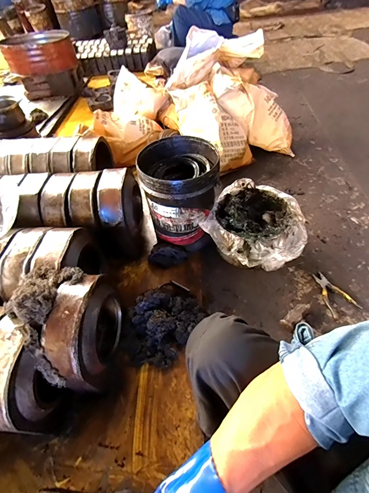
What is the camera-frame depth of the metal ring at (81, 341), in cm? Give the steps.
Edge pixels: (100, 274), (67, 387)
Physical size across the line of sight: about 34.1 cm
Apparent size = sqrt((100 - 67)^2 + (387 - 274)^2) = 118 px
Focal length: about 270 px
Distance from the camera = focal length * physical size / apparent size = 270 * 34.1 / 118 = 78.0 cm
